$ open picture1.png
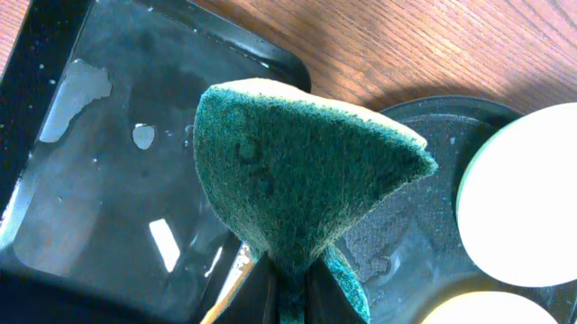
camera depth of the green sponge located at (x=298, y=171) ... 8 cm
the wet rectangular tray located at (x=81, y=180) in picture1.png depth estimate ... 24 cm
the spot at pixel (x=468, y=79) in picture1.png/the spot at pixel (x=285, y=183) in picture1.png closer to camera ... The spot at pixel (x=285, y=183) in picture1.png
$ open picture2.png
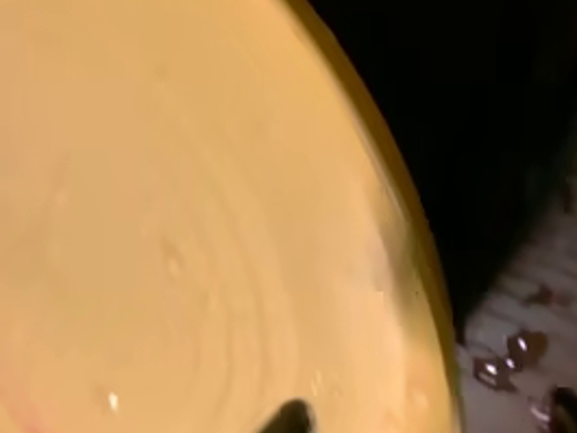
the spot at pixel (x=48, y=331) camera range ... 18 cm
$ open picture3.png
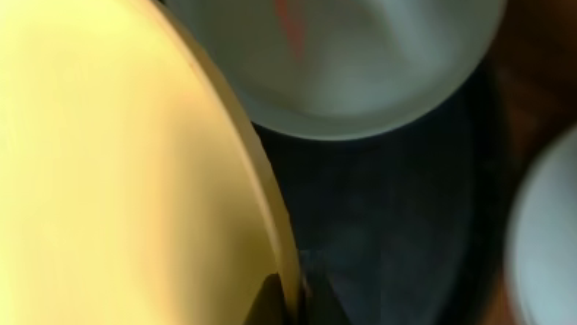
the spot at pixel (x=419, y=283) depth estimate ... 27 cm
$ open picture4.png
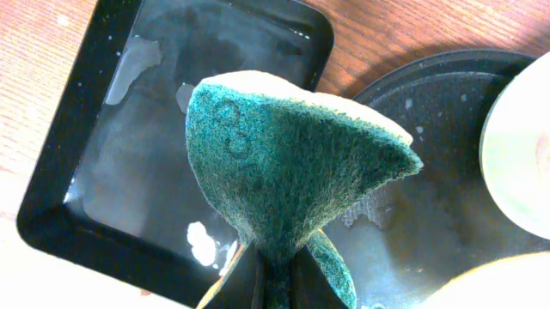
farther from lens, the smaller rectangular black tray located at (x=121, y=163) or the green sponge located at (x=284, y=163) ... The smaller rectangular black tray
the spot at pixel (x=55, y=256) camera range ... 23 cm
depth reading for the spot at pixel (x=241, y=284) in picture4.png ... 6 cm
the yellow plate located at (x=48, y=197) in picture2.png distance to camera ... 15 cm
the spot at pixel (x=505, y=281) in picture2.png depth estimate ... 13 cm
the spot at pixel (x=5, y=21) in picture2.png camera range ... 14 cm
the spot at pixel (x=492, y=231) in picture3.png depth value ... 28 cm
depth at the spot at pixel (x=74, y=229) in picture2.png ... 16 cm
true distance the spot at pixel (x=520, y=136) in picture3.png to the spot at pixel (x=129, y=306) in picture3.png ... 25 cm
